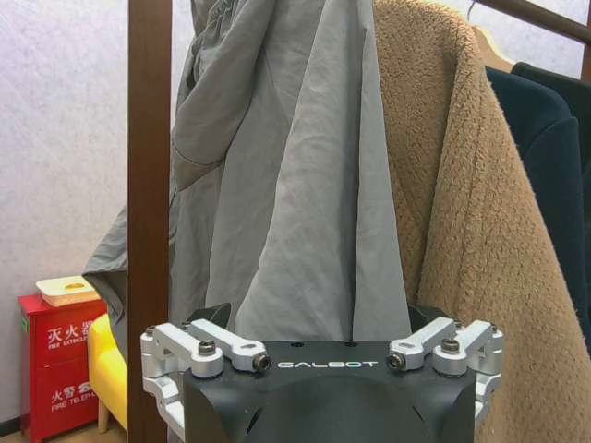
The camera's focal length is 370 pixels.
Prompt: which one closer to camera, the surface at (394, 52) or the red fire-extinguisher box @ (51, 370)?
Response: the surface at (394, 52)

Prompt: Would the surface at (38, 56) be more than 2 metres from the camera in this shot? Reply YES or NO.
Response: NO

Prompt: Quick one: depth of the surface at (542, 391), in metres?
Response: 0.179 metres

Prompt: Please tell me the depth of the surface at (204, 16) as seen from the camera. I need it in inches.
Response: 11.7 inches

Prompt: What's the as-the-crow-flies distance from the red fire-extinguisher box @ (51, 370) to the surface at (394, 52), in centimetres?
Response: 176.1 centimetres

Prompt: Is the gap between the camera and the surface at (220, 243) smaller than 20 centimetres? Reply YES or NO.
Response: NO

